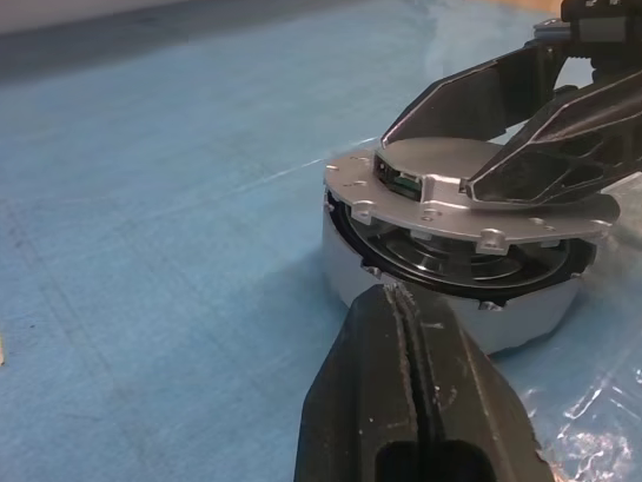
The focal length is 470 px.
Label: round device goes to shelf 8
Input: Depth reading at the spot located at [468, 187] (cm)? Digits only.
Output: 12.4
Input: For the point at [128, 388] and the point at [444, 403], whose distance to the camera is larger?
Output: point at [128, 388]
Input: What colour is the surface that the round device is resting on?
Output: Light blue
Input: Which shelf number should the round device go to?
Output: The round device should go to shelf 8.
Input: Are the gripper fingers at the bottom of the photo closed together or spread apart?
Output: Closed together
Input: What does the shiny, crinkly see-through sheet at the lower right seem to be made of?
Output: Clear plastic
